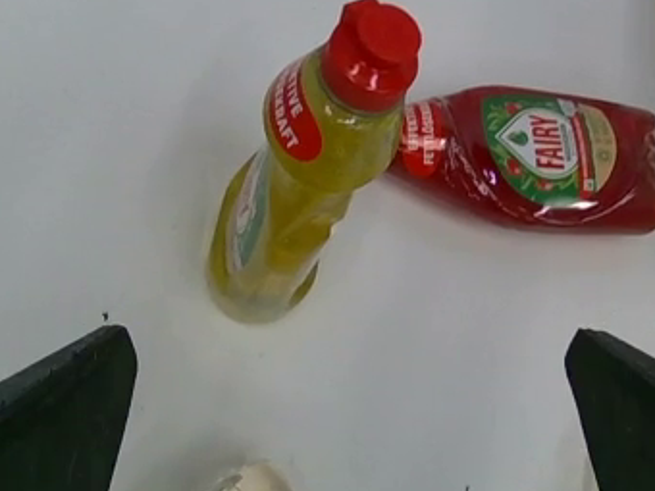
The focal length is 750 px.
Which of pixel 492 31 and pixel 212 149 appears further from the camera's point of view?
pixel 492 31

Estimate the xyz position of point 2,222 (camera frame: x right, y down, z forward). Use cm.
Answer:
(-16.1, -1.1, 38.1)

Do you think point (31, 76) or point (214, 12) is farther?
point (214, 12)

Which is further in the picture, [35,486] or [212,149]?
[212,149]

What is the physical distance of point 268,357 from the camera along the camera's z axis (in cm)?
39.1

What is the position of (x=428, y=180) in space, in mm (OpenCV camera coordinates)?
(57, -36, 418)

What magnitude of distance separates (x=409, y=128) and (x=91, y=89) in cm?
17.6

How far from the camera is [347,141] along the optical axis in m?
0.251

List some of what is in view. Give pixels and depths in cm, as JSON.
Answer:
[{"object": "yellow bottle", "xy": [297, 181], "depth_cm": 26.6}]

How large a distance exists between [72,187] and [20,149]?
3.3cm

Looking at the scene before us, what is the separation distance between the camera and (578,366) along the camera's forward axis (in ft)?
0.486

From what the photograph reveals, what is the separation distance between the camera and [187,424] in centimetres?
36.9

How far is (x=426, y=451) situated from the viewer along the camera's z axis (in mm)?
395

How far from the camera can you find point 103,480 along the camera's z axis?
0.134 m

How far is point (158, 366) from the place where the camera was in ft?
1.233

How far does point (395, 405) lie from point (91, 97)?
23.5 centimetres

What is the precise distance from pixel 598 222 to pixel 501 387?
0.114 m

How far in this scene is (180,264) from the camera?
1.302ft
